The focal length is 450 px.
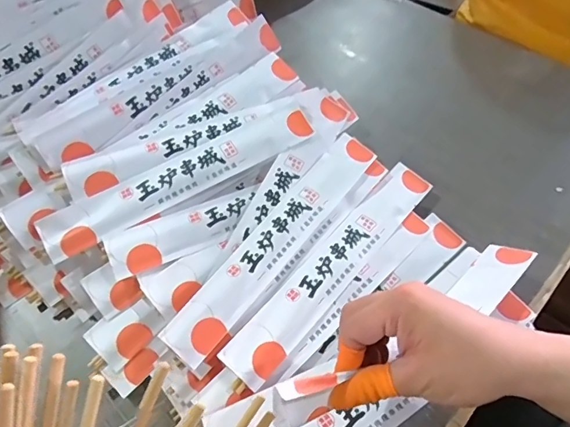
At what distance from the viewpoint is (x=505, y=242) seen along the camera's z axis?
466 millimetres

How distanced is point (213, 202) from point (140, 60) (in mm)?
185

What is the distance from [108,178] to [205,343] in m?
0.182

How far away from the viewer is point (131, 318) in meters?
0.402

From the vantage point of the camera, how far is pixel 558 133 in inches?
20.41

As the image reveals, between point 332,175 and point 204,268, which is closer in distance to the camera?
point 204,268

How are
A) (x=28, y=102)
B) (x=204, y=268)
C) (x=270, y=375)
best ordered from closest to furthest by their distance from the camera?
(x=270, y=375), (x=204, y=268), (x=28, y=102)

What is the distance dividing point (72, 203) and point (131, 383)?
0.172 metres

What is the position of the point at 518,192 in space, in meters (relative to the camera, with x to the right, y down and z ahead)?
(0.251, -0.022, 0.485)

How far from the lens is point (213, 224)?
1.426 ft

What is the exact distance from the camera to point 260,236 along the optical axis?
1.403 feet

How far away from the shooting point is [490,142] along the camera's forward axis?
0.521 meters

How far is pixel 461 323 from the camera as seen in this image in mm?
279

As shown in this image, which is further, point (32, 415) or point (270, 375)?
point (270, 375)

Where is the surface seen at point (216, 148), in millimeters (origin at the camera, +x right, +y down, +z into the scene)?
(-69, -66, 456)

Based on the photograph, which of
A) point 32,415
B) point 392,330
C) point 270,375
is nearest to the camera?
point 32,415

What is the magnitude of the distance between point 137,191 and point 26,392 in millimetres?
252

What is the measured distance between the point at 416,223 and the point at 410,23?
393mm

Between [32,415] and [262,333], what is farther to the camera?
[262,333]

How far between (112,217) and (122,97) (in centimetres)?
13.0

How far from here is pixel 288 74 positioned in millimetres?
521

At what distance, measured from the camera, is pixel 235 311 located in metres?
0.396

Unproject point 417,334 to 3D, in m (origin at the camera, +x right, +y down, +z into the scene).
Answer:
(0.081, 0.075, 0.278)
